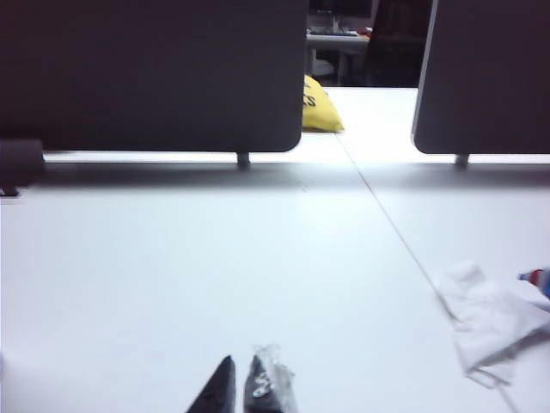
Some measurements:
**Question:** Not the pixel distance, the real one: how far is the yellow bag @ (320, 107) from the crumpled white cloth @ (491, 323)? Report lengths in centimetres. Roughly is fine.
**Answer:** 66

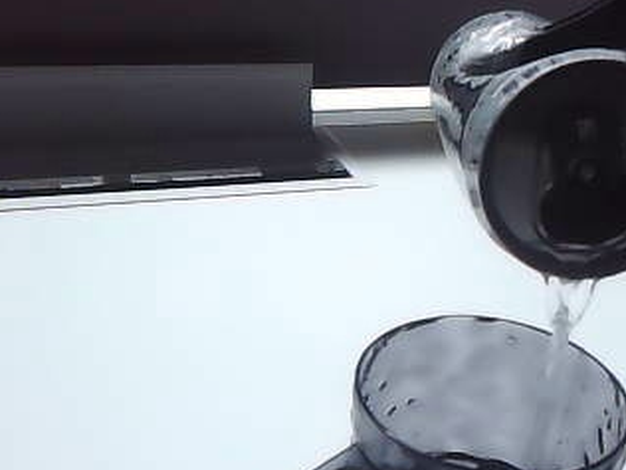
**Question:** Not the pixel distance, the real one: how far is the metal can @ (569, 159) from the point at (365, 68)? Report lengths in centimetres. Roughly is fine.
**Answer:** 51

